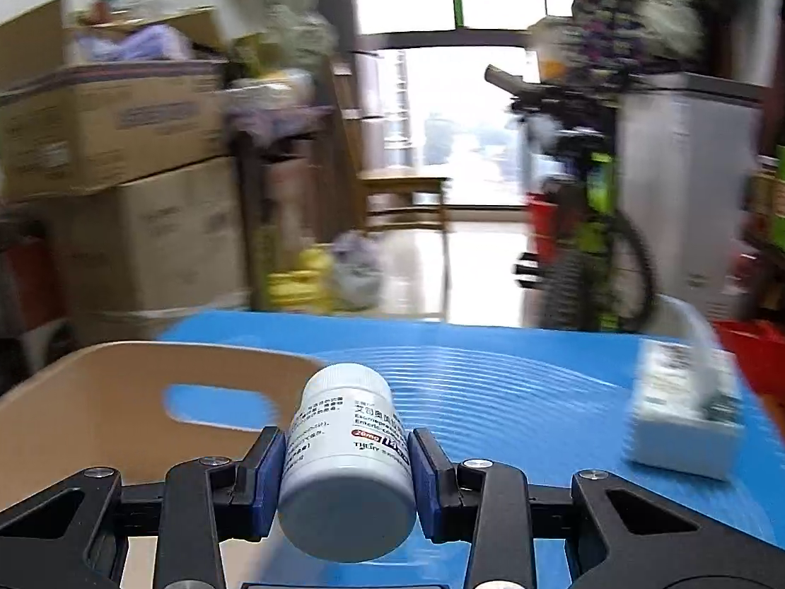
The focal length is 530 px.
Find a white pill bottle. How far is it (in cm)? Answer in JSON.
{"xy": [344, 504], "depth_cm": 10.9}
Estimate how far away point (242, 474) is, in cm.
9.8
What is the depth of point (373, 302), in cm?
190.9
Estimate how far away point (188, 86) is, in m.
1.04
